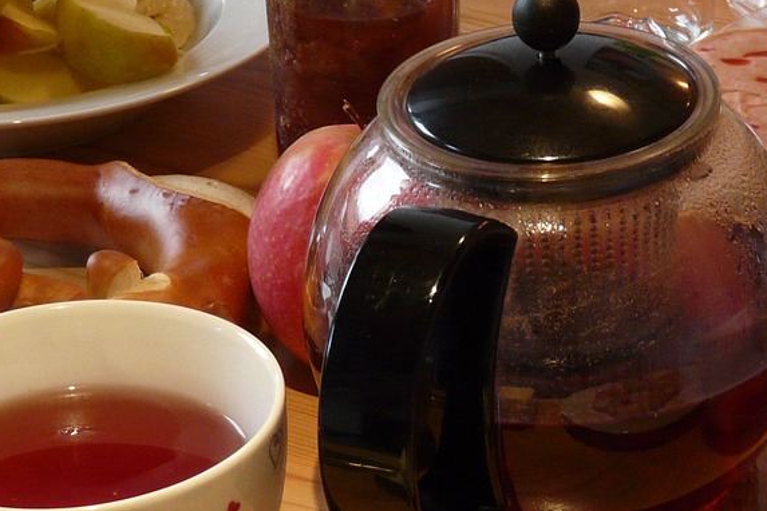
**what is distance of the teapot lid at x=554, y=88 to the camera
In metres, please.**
0.667m

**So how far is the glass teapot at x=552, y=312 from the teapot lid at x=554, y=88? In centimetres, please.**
6.0cm

